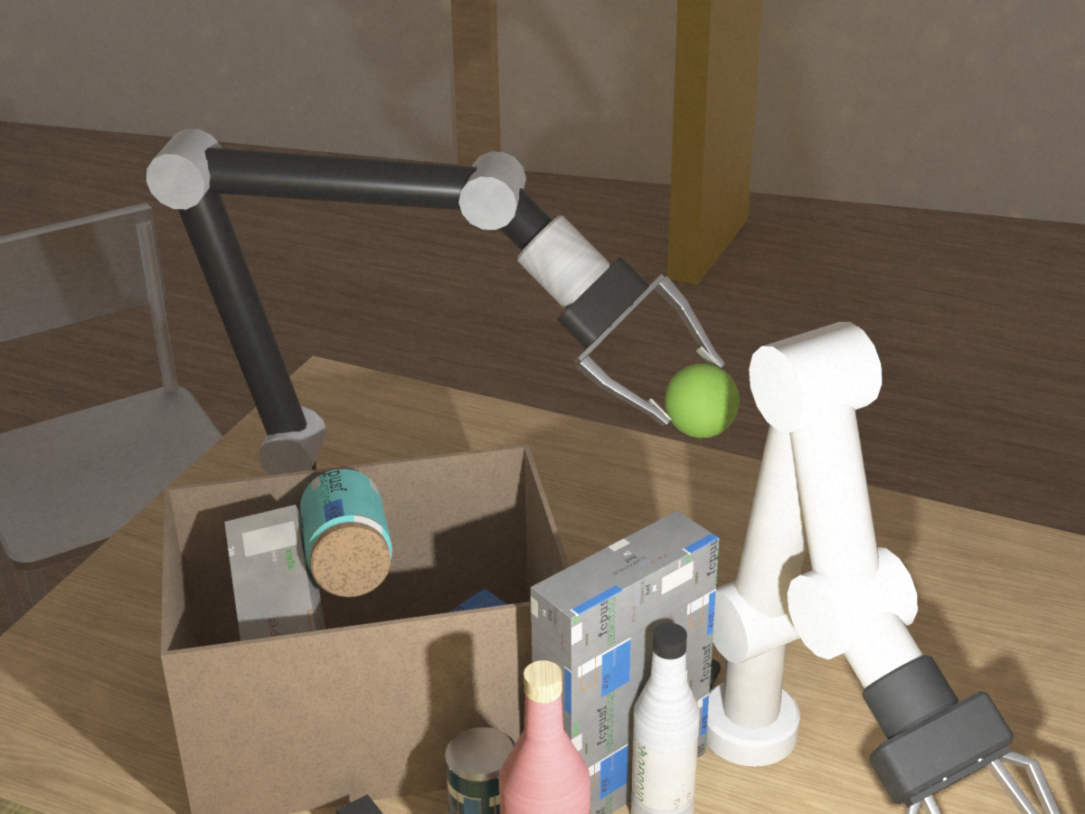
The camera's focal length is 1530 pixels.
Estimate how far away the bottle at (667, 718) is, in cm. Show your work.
Real size ≈ 5.8 cm
Edges: (633, 717), (698, 720)
Size in the image = √((698 − 633)² + (720 − 717)²) = 65 px
Distance from the camera = focal length × real size / size in the image = 1530 × 5.8 / 65 = 136.5 cm
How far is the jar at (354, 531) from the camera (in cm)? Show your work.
Real size ≈ 8.1 cm
Edges: (303, 539), (387, 527)
Size in the image = √((387 − 303)² + (539 − 527)²) = 85 px
Distance from the camera = focal length × real size / size in the image = 1530 × 8.1 / 85 = 145.8 cm
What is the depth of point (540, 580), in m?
1.615
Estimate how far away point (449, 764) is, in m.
1.372
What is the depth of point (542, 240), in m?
1.625
